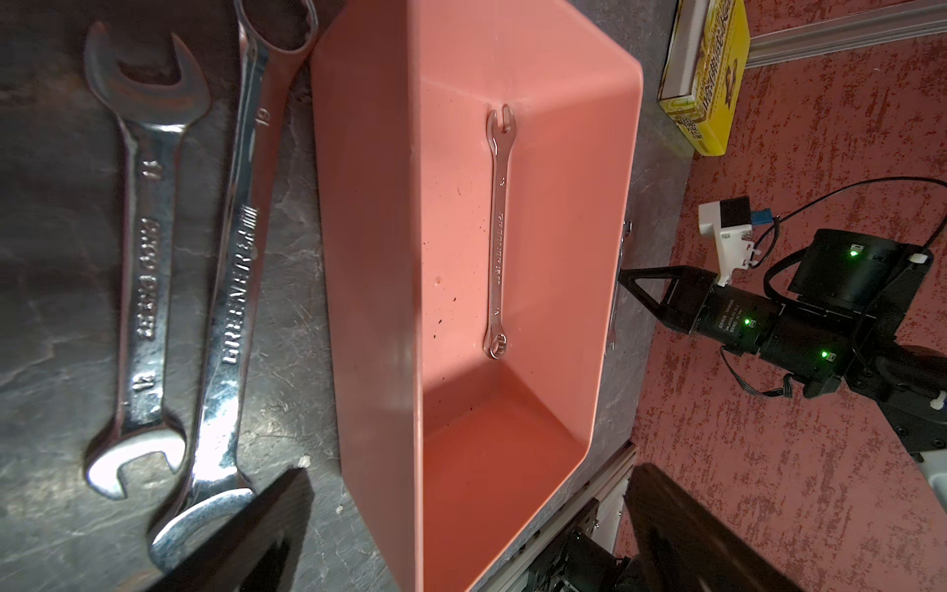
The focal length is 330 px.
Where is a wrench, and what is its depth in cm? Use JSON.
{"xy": [215, 492], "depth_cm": 14.4}
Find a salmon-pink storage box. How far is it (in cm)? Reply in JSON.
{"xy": [465, 432], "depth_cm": 25.1}
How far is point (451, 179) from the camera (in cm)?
21.1
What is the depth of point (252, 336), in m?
0.142
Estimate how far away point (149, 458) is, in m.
0.128
